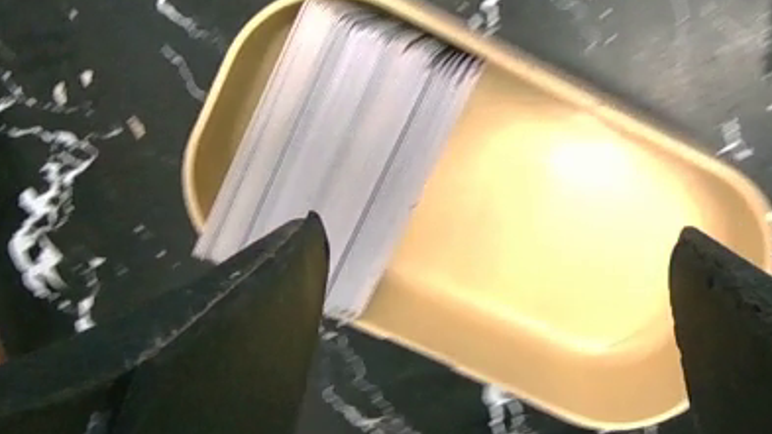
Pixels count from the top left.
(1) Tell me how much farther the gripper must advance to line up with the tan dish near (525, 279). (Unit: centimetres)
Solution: Still 6.6 centimetres.
